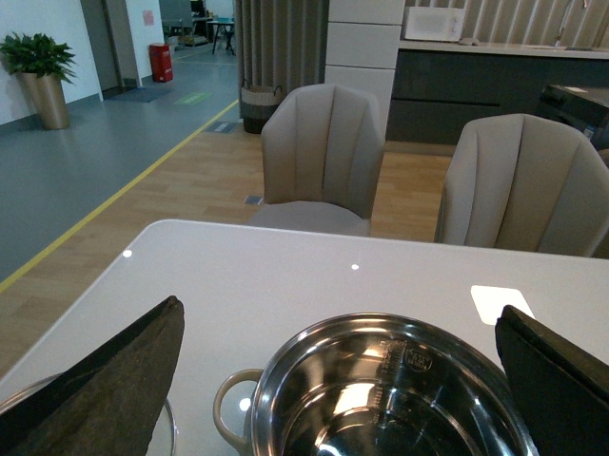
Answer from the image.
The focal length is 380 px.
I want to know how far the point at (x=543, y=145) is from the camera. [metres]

1.102 meters

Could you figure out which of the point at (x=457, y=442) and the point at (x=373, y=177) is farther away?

the point at (x=373, y=177)

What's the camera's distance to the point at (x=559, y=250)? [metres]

1.119 meters

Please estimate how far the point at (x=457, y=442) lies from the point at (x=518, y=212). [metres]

0.975 meters

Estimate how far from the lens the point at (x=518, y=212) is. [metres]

1.159 meters

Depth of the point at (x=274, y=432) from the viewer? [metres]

0.311 meters

